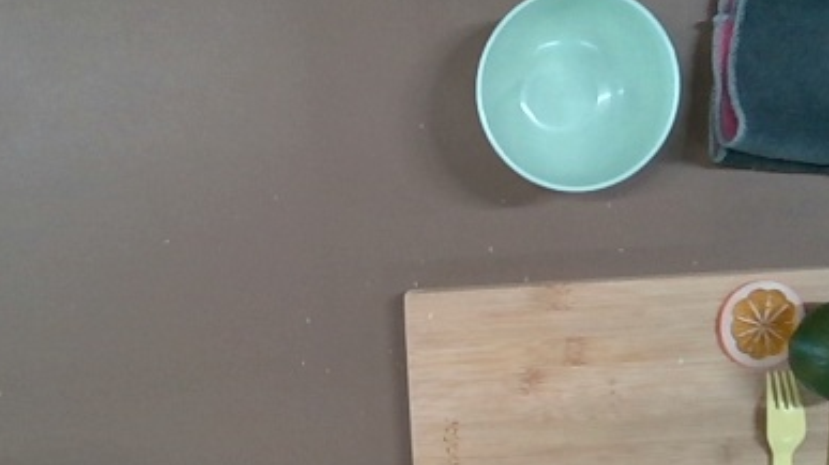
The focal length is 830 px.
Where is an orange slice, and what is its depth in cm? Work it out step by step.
Location: (761, 313)
Edges: (740, 363), (774, 282)
Size in pixels = sqrt((774 - 740)^2 + (363 - 282)^2) = 88 px
Real size ≈ 5.7 cm
Depth = focal length * real size / size in pixels = 830 * 5.7 / 88 = 53.8 cm
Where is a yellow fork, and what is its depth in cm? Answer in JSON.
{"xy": [785, 421], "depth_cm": 54.2}
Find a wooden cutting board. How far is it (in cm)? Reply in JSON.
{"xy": [585, 410], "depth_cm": 55.0}
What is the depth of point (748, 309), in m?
0.538
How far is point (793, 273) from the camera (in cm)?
54.1
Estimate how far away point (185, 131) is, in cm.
54.0
